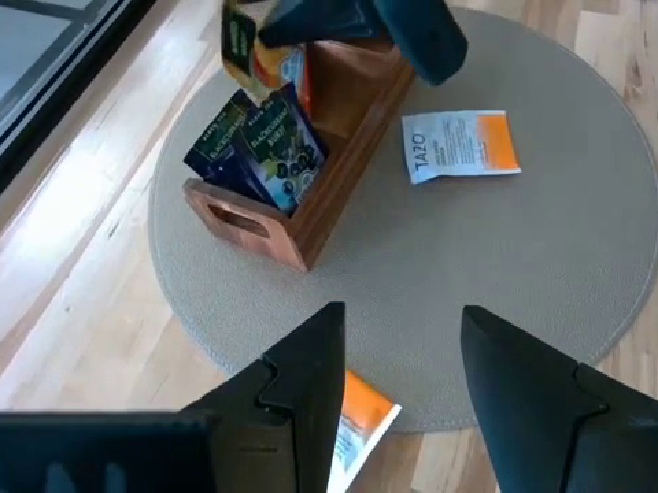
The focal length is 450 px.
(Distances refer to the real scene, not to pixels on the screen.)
What's the straight distance from the point at (568, 25) over to the point at (73, 348)? A rough figure will do. Answer in a sentence.

The actual distance between the point at (568, 25) and the point at (73, 348) is close to 0.47 meters.

Compute the depth of the point at (73, 348) in camera coordinates. A rough figure will do. Answer in a sentence.

The point at (73, 348) is at a depth of 0.31 meters.

Can you tell how far the point at (294, 112) is from the camera? A rough figure will do. Answer in a sentence.

The camera is separated from the point at (294, 112) by 0.29 meters.

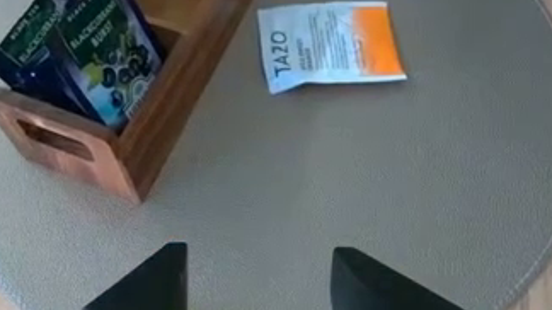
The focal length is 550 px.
What's the straight distance from the point at (120, 121) over to the point at (43, 268)? A rough figure will do. Answer in a sentence.

The actual distance between the point at (120, 121) and the point at (43, 268) is close to 0.09 meters.

Compute the depth of the point at (57, 62) in camera coordinates. A rough figure will do. Answer in a sentence.

The point at (57, 62) is at a depth of 0.25 meters.

Can you tell how far the point at (4, 212) is from the camera? A rough figure will do. Answer in a sentence.

The camera is separated from the point at (4, 212) by 0.29 meters.

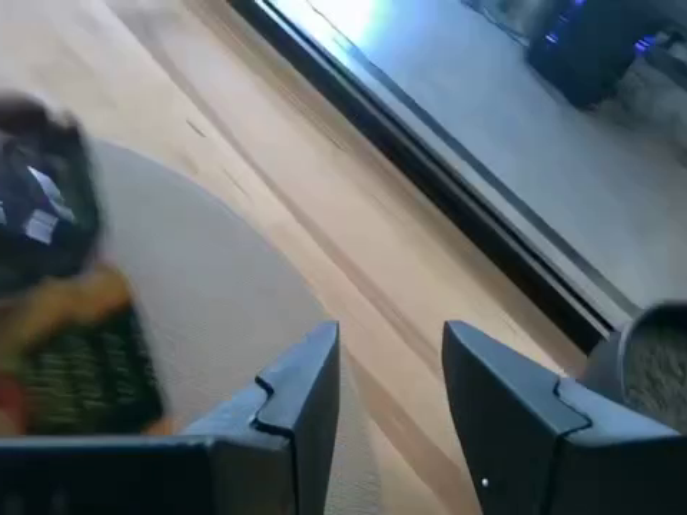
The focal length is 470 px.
What's the straight distance from the point at (342, 432) over to the point at (142, 86)? A rough figure will do. Answer in a sentence.

The actual distance between the point at (342, 432) and the point at (142, 86) is close to 0.25 meters.

Compute the depth of the point at (166, 146) in camera coordinates. A rough figure will do. Answer in a sentence.

The point at (166, 146) is at a depth of 0.28 meters.

Can you tell how far the point at (314, 315) is from the camera? A rough figure will do. Answer in a sentence.

The camera is separated from the point at (314, 315) by 0.25 meters.

